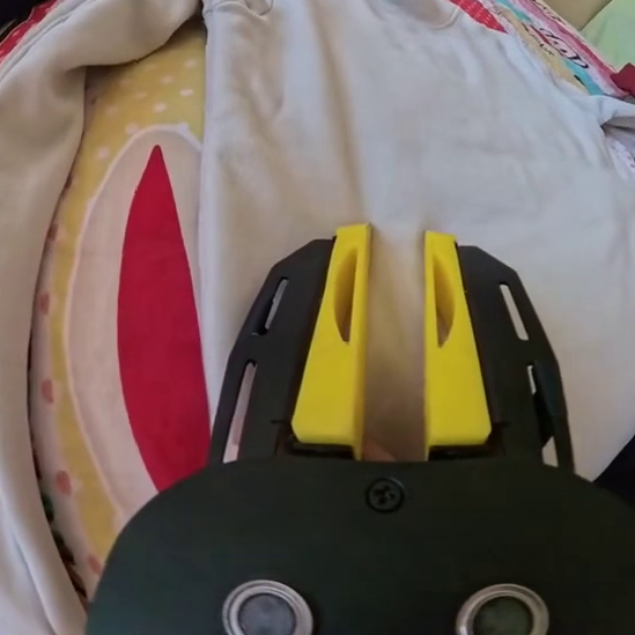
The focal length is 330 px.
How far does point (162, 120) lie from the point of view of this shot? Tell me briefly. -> Depth: 155 millimetres.
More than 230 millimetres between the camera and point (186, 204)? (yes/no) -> no
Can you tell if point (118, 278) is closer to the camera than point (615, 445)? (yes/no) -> yes
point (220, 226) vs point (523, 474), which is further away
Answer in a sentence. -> It's point (220, 226).
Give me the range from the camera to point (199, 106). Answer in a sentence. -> The camera is 164 millimetres from point (199, 106).
